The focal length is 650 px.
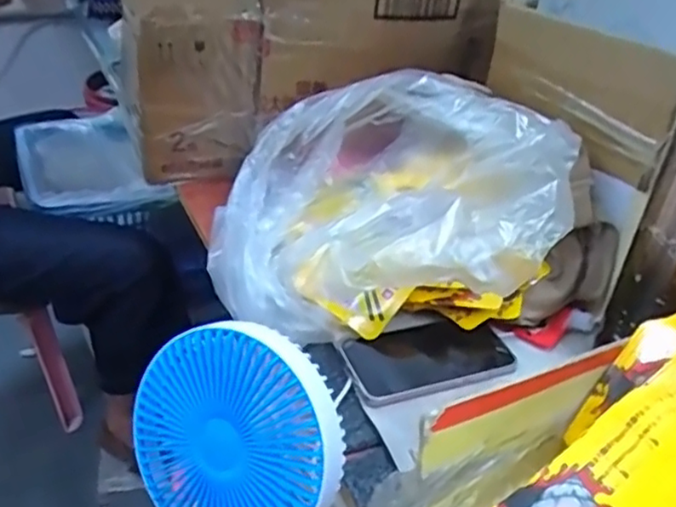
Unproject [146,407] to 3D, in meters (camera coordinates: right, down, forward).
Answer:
(-0.145, 0.116, 0.495)

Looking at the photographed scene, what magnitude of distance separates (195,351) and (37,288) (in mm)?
678

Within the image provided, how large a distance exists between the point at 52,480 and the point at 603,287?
108.5 cm

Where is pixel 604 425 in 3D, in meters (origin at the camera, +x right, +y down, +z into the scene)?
(0.187, 0.121, 0.461)

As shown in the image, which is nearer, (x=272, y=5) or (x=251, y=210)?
(x=251, y=210)

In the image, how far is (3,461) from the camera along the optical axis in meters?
1.272

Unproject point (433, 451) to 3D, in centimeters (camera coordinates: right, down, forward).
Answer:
(6.5, 13.5, 44.7)

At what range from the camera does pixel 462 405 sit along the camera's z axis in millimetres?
446

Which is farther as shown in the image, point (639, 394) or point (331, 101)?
point (331, 101)

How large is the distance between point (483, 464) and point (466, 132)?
299 millimetres

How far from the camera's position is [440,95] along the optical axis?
64.8cm

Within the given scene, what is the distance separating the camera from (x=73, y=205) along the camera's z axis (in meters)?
1.109

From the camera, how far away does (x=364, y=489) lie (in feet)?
1.624

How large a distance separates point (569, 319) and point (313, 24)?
47.9cm

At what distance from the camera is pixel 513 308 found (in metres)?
0.643

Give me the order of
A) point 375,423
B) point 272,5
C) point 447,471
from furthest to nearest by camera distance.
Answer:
point 272,5
point 375,423
point 447,471

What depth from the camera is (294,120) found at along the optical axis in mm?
608

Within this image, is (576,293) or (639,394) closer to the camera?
(639,394)

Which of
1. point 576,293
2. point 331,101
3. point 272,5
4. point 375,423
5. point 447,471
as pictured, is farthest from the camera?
point 272,5

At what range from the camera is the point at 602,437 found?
0.454 m

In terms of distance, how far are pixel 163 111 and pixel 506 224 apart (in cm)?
54.1

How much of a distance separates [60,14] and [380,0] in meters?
1.441

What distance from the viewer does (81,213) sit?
3.585 feet
